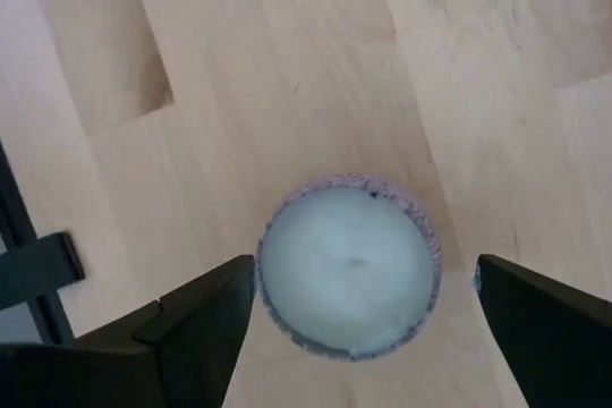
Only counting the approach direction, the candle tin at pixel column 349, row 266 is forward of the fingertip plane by 9 mm.
